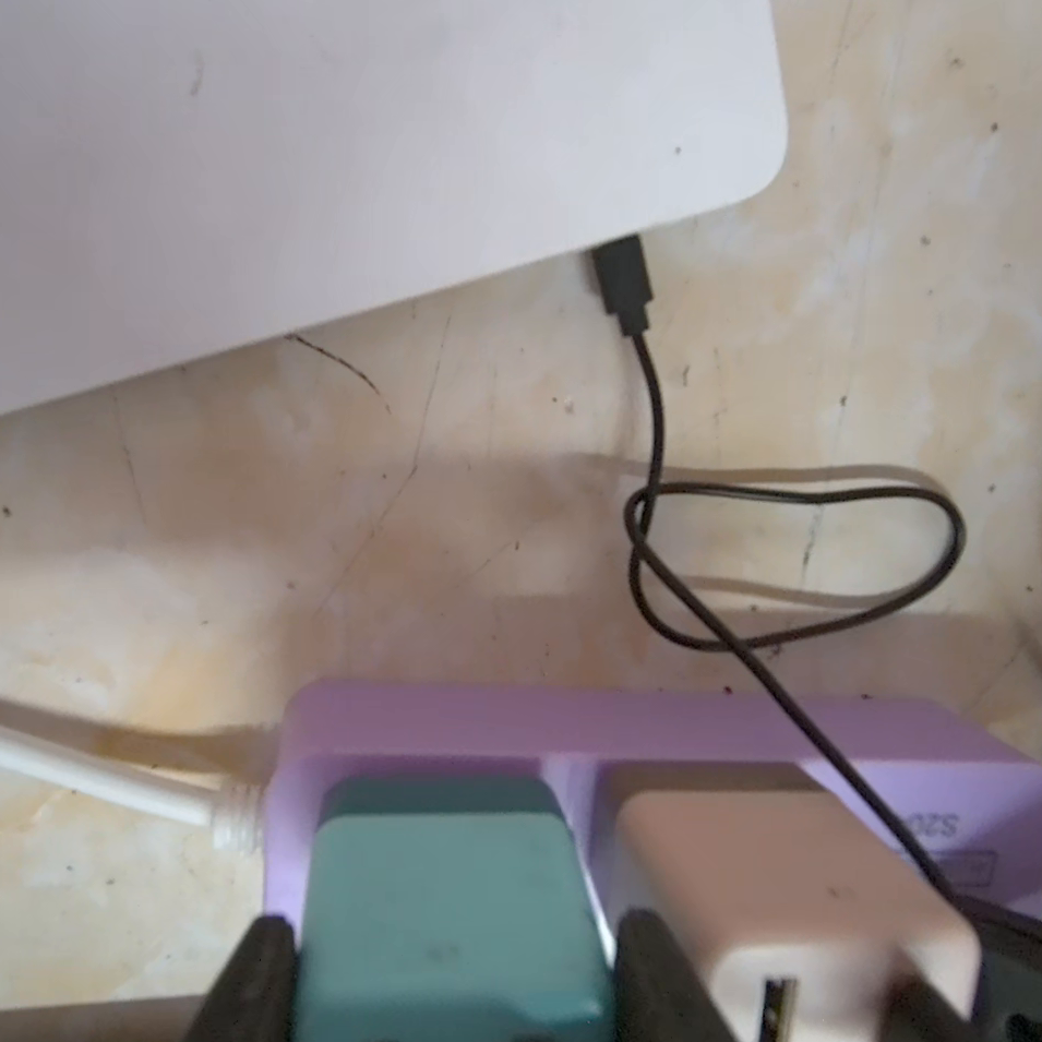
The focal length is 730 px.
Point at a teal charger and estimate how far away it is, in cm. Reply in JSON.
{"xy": [450, 930], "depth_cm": 9.2}
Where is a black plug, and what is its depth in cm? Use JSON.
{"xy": [617, 261], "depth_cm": 14.0}
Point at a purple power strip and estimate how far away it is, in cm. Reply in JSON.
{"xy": [980, 802], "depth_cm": 14.3}
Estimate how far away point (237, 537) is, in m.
0.15
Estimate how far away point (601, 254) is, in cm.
14.0
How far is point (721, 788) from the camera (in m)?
0.13
